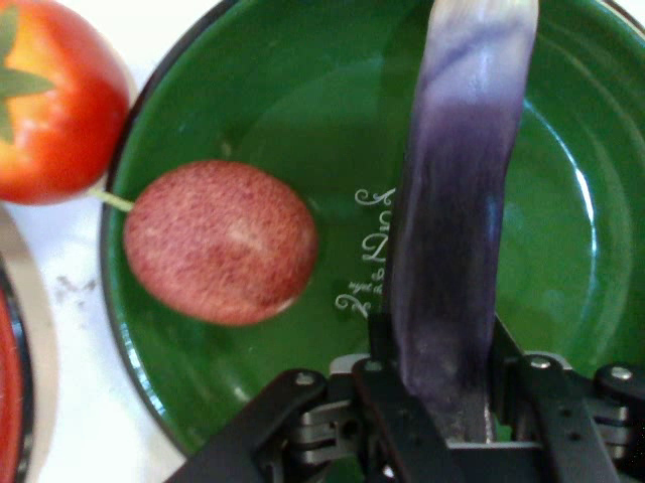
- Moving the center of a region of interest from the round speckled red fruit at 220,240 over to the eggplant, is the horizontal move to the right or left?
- Right
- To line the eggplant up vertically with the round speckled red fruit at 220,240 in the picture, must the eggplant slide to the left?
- Yes
